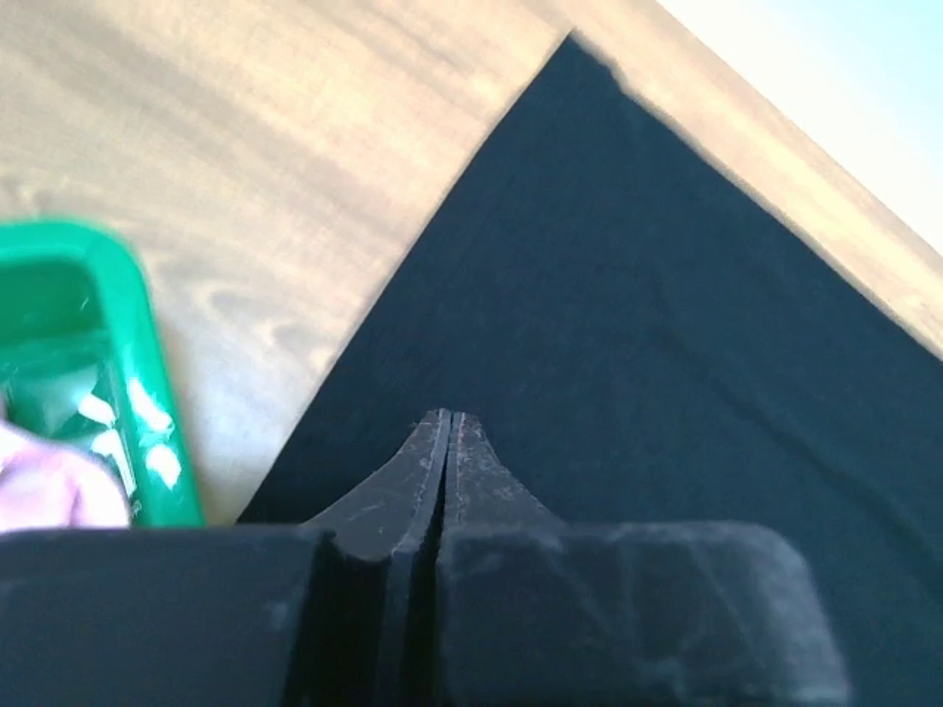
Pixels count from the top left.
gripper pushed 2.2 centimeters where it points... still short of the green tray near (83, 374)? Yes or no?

Yes.

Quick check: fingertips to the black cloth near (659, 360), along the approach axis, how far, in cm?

Roughly 10.4 centimeters.

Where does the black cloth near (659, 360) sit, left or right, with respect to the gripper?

It's right for the black cloth near (659, 360).

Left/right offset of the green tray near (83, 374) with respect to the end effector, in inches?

Approximately 5.0 inches to the left.

